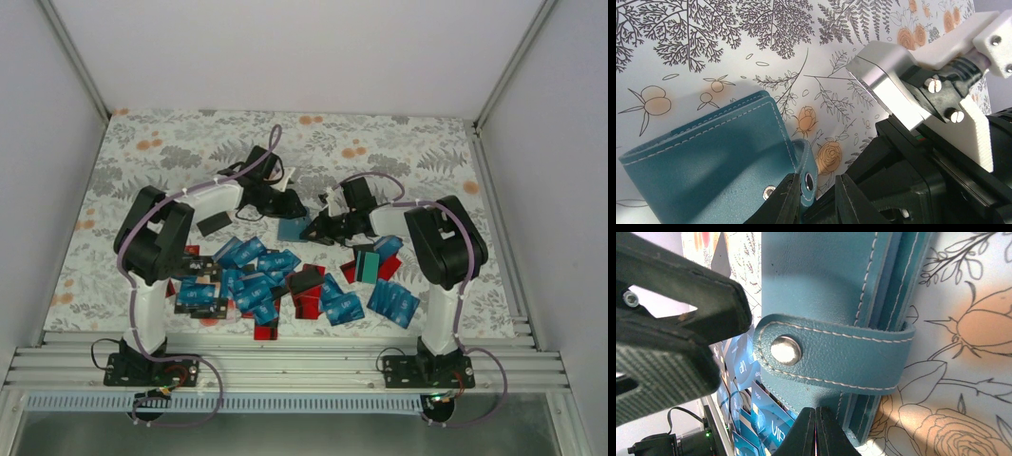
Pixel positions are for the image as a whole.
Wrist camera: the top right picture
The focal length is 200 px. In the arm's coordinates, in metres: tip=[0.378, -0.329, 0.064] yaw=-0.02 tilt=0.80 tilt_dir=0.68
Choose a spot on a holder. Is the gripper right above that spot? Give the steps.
Holder: at (710, 163)
Spot straight below the gripper: (782, 170)
Gap right in the picture ≈ -0.040 m
Gap up in the picture ≈ 0.010 m
Picture right, in the arm's axes = (cos(yaw), sin(yaw)) = (cos(-0.02), sin(-0.02)) = (1.000, -0.020)
Picture up, in the arm's axes = (-sin(yaw), cos(yaw)) = (0.020, 1.000)
Move = gap right * picture right + gap up * picture up = -0.040 * (1.000, -0.020) + 0.010 * (0.020, 1.000) = (-0.040, 0.011) m
Target = tip + move = (0.378, -0.329) + (-0.040, 0.011) = (0.338, -0.318) m
Distance to move = sqrt((-0.040)^2 + 0.011^2) = 0.041 m
Lined up (within 0.02 m)? 0.041 >= 0.02, so no
